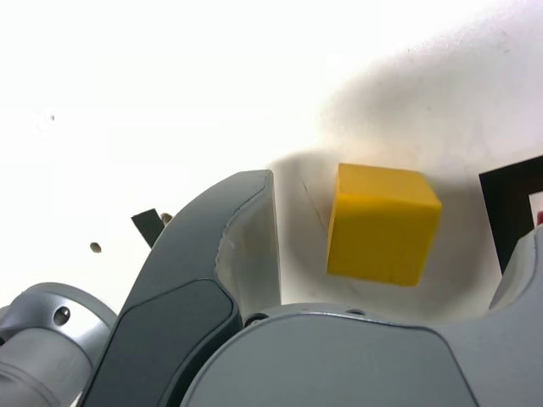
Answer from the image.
If the image were mirrored left-to-right, which side would the narrow black strip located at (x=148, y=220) be on relative to the yellow cube located at (x=387, y=209), right or left?
Options: left | right

right

If this camera image were flipped horizontally twice, which side of the narrow black strip would the yellow cube located at (x=387, y=209) be on: left or right?
Options: right | left

right

If the narrow black strip were perfectly sharp in this shot, would any blur on the yellow cube located at (x=387, y=209) come from it being in front of the focus or behind the focus?
Options: behind the focus | in front of the focus

in front of the focus

